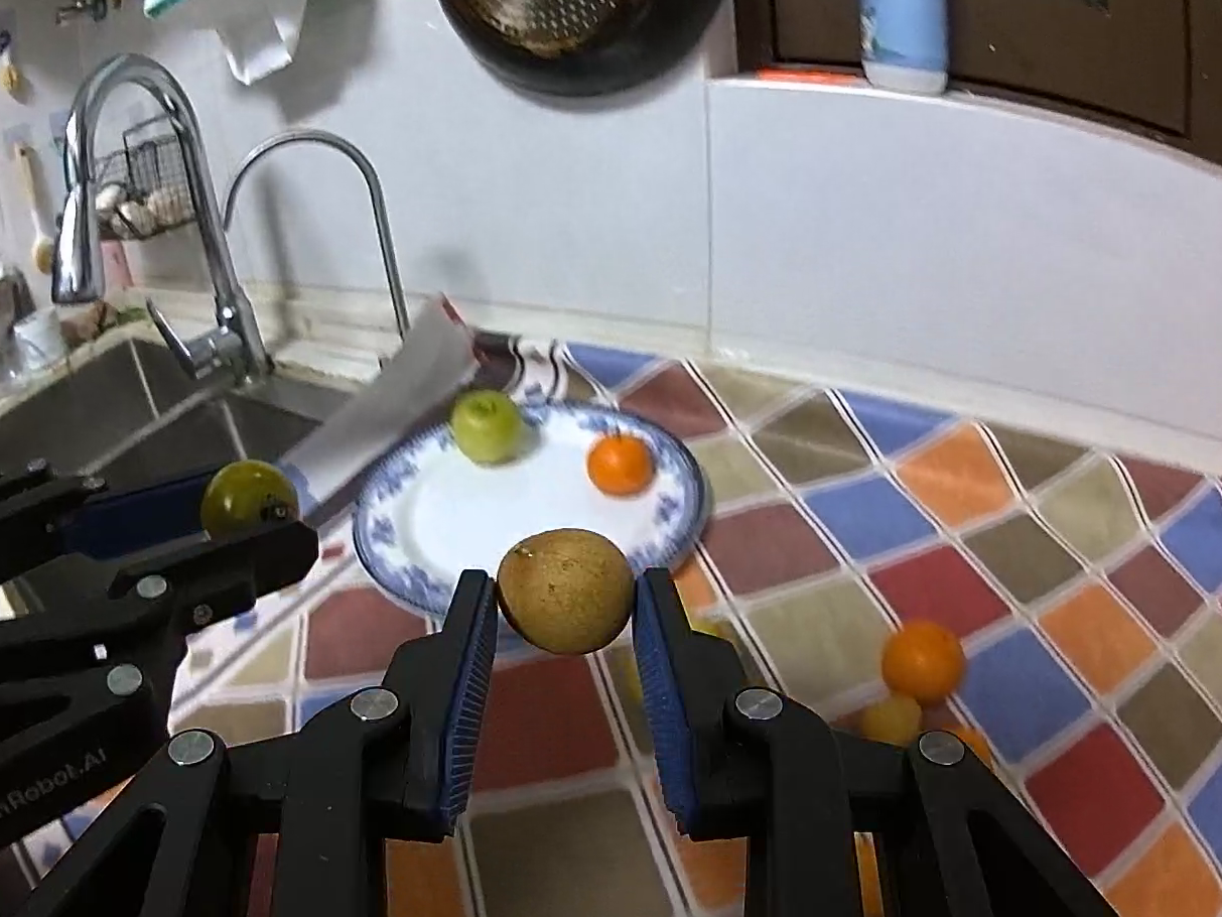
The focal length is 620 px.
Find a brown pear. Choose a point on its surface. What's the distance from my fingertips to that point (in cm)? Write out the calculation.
Where the fingertips would meet: pixel (569, 590), depth ≈ 12.9 cm
Brown pear: pixel (565, 592), depth ≈ 11.3 cm
Forward = object depth - fingertip depth = 11.3 - 12.9 = -1.6 cm
Right of the fingertips ≈ -0.1 cm
Down from the fingertips ≈ -0.4 cm
Straight-line distance = sqrt(forward^2 + right^2 + down^2) = sqrt((-1.6)^2 + (-0.1)^2 + (-0.4)^2) = 1.7 cm
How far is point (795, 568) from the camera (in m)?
0.324
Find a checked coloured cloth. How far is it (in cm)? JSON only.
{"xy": [1008, 532], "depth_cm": 31.8}
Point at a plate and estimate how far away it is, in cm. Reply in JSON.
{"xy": [495, 522], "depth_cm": 38.0}
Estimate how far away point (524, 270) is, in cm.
51.4
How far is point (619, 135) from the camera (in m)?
0.412
